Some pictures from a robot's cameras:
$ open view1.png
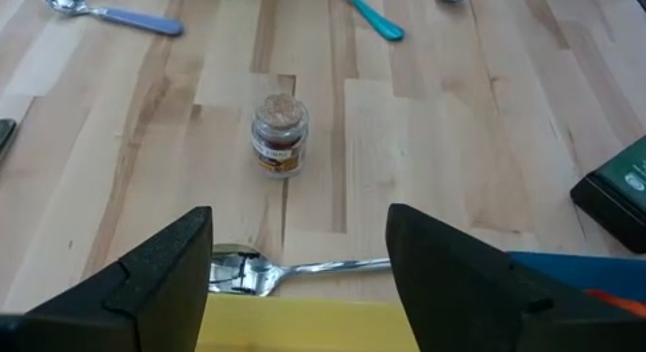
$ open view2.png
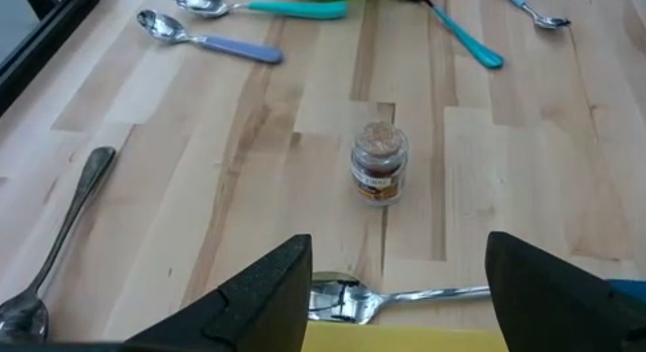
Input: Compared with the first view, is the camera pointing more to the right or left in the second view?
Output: left
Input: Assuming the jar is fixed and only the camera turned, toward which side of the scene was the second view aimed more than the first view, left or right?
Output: left
